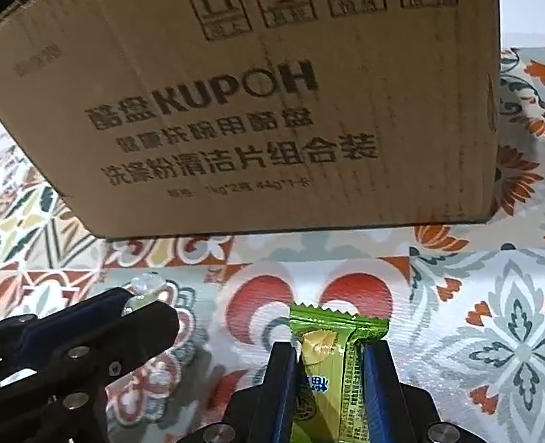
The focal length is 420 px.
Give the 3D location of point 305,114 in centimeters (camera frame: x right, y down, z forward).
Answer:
(1.1, -3.9, 15.1)

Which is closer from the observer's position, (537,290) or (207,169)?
(537,290)

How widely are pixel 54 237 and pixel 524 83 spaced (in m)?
0.350

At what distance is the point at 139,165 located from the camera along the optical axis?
19.3 cm

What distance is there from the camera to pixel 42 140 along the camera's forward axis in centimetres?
19.1

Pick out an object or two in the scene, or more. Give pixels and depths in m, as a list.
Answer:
- green packet (332, 389): 0.110 m

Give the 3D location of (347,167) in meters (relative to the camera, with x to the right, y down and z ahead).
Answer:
(0.030, -0.022, 0.168)

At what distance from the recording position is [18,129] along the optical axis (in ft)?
0.616

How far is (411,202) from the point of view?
0.582ft

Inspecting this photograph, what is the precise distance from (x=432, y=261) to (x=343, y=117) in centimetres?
7.7

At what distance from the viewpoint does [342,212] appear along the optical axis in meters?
0.193

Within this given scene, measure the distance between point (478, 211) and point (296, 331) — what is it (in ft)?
0.342

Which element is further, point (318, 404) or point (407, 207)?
point (407, 207)

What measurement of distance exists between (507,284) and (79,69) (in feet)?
0.649

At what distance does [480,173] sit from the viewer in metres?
0.154

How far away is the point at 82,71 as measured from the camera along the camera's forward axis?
152mm

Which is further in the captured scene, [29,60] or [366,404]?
[29,60]

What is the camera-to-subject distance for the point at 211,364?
181 mm
